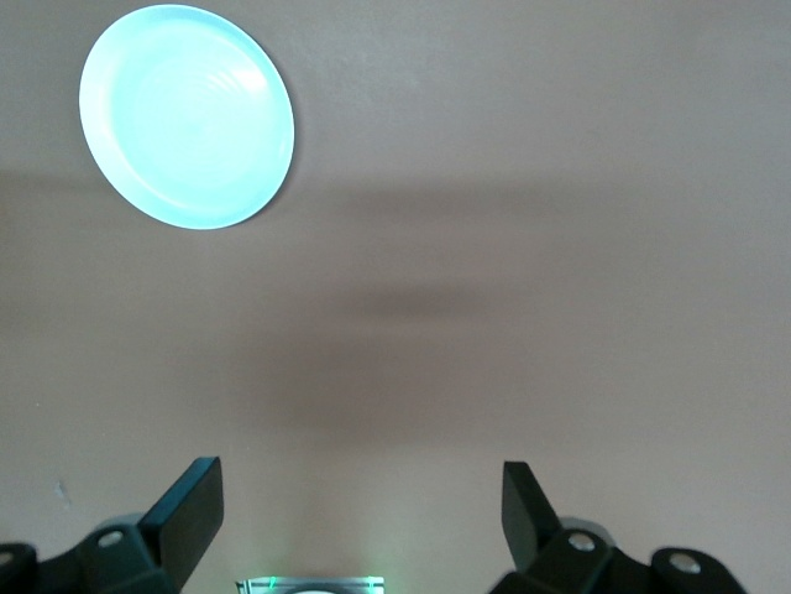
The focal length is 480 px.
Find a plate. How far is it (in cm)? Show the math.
Position in the image: (188, 116)
Edge pixels: (80, 116), (292, 116)
Size in the image = 292 − 80 = 212 px
Actual size ≈ 18.7 cm
Depth = focal length × actual size ÷ size in the image = 480 × 18.7 ÷ 212 = 42.3 cm
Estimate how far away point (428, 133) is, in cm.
43.6
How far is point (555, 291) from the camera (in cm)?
49.2
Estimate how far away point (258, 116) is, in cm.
42.7
